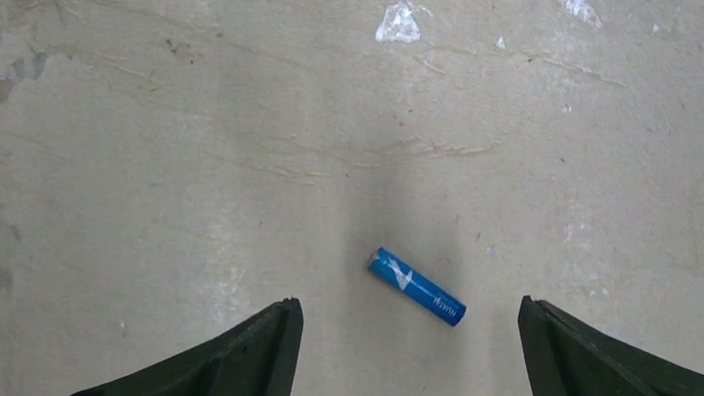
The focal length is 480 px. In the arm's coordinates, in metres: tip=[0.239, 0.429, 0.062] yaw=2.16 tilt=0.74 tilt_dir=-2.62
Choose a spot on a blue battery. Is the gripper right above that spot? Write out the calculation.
Blue battery: at (387, 266)
Going straight down, the gripper lands at: (406, 269)
Gap right in the image ≈ -0.007 m
Gap up in the image ≈ 0.001 m
Image right, in the arm's axes = (cos(yaw), sin(yaw)) = (cos(2.16), sin(2.16)) = (-0.556, 0.831)
Image up, in the arm's axes = (-sin(yaw), cos(yaw)) = (-0.831, -0.556)
Move = gap right × image right + gap up × image up = -0.007 × (-0.556, 0.831) + 0.001 × (-0.831, -0.556) = (0.003, -0.006) m
Target = tip + move = (0.239, 0.429) + (0.003, -0.006) = (0.242, 0.423) m
Distance to move = √(0.003² + (-0.006)²) = 0.007 m
Lined up (within 0.02 m)? 0.007 < 0.02, so yes
